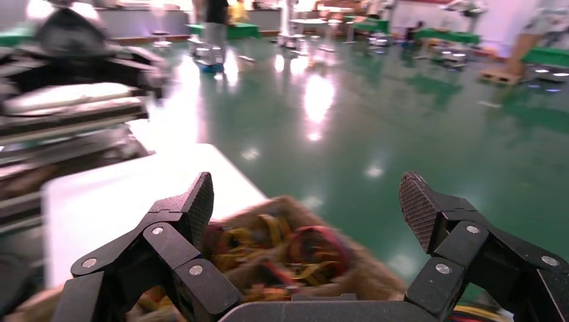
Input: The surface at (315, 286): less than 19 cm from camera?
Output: nope
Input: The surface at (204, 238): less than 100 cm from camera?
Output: yep
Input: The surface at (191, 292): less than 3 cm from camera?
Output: nope
